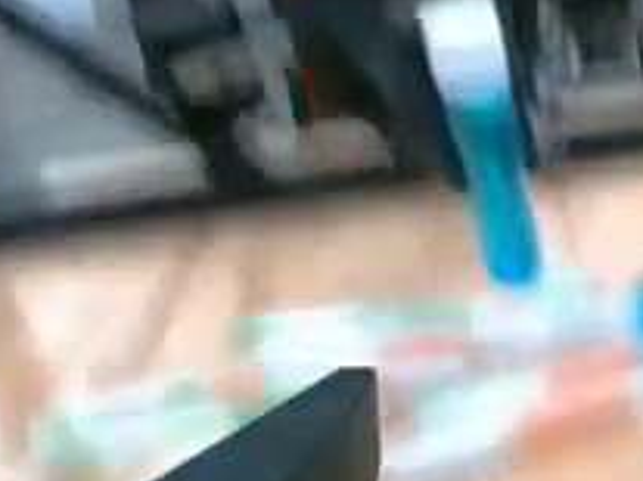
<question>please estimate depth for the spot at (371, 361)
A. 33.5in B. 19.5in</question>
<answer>B.</answer>
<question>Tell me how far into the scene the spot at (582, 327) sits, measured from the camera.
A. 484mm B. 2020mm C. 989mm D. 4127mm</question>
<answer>A.</answer>
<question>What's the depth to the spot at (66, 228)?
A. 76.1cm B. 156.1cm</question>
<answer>A.</answer>
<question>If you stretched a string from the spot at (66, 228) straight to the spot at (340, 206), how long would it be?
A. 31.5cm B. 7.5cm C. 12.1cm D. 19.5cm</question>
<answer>D.</answer>
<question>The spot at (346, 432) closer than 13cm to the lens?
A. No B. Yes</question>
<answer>B.</answer>
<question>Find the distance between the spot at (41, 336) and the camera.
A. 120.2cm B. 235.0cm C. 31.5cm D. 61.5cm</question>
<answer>D.</answer>
